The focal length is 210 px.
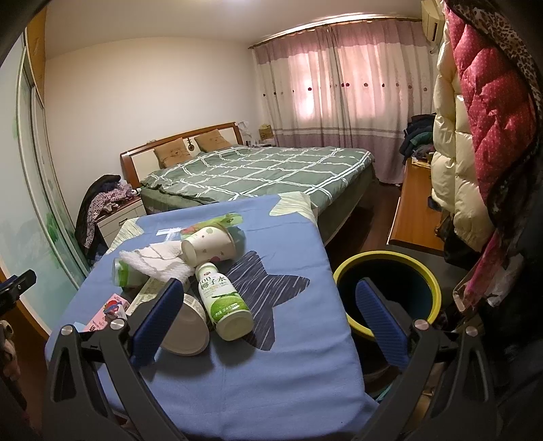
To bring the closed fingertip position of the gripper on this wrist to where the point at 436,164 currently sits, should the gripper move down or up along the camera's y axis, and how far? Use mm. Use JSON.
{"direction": "up", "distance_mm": 175}

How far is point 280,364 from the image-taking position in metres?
0.21

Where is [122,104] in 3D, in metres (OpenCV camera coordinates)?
(-1.783, -1.422, 1.757)

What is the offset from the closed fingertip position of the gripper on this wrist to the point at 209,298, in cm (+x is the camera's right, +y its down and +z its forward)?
(-8.0, 6.5, 12.6)

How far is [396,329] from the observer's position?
67 millimetres

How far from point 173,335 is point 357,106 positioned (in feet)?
10.44

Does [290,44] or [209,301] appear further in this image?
[290,44]

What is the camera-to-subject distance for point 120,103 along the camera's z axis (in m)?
1.74

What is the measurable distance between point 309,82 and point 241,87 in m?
1.17

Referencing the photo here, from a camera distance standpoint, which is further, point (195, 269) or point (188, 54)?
point (188, 54)

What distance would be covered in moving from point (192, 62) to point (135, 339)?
11.346ft

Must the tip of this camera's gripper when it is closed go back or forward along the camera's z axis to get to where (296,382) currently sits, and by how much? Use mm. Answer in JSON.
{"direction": "forward", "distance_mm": 55}

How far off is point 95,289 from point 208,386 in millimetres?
378

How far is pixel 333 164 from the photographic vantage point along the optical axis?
162.5cm

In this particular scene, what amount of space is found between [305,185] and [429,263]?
84.4cm

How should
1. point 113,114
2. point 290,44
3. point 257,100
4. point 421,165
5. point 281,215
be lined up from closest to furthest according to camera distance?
point 281,215
point 421,165
point 113,114
point 290,44
point 257,100

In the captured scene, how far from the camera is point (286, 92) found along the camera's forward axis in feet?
9.84

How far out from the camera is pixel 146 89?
1.94m

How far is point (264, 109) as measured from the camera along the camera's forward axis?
11.115ft

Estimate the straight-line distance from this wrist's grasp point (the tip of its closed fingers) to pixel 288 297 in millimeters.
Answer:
197

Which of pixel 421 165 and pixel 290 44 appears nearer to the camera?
pixel 421 165

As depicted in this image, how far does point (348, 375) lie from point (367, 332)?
103mm

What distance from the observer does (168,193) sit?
5.531ft

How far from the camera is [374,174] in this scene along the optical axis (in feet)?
6.98

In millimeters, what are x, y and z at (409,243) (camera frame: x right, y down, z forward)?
(500, 76, 618)

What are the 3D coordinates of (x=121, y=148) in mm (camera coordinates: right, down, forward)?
(-1757, -876, 1920)

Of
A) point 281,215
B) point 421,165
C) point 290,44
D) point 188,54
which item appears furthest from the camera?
point 290,44
